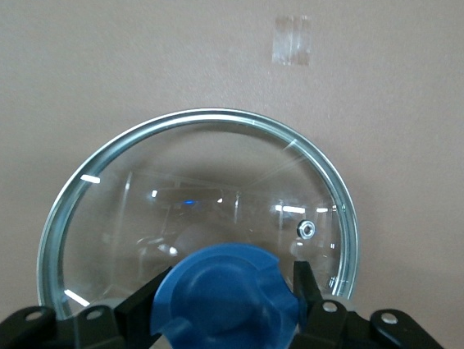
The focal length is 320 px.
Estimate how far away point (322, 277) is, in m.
0.201
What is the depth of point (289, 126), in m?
0.196
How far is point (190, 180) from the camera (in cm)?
19.2
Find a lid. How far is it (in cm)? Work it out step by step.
Position in the image: (189, 181)
Endpoints: (47, 220), (349, 197)
Apparent size = sqrt((349 - 47)**2 + (220 - 197)**2) = 303 px
Physical size ~ 17.9 cm
Distance from the camera = focal length * physical size / apparent size = 320 * 17.9 / 303 = 18.9 cm
